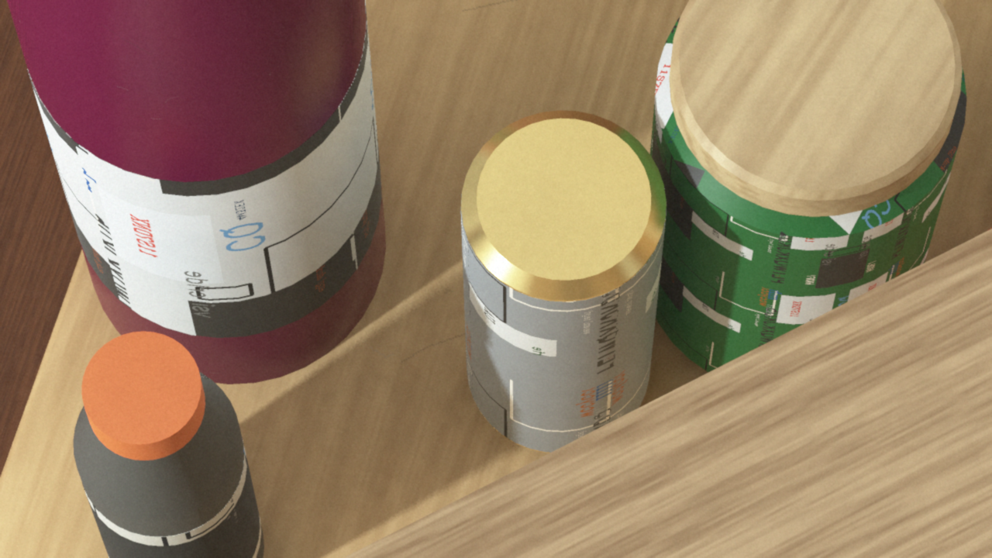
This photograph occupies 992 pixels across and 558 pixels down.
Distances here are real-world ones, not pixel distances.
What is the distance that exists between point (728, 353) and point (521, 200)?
12.1cm

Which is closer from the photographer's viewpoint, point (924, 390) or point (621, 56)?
point (924, 390)

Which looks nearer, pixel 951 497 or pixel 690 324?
pixel 951 497

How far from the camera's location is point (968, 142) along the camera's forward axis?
1.097 metres

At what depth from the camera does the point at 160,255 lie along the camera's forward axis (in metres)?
0.979

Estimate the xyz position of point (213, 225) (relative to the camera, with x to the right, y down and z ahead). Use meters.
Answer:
(-0.073, -0.014, 0.954)

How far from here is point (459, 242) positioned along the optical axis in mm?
1086

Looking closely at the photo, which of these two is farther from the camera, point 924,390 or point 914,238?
point 914,238

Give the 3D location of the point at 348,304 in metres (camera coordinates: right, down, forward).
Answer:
(-0.042, 0.007, 1.056)

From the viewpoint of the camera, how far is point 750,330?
1.020m

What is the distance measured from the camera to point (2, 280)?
6.183 feet

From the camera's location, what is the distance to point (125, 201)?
37.36 inches

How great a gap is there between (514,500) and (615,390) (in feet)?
1.007

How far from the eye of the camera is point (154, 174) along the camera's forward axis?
3.030 feet

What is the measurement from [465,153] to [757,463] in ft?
1.276

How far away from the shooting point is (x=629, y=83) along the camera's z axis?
3.622 ft

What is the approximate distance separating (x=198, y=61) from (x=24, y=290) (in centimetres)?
104.0
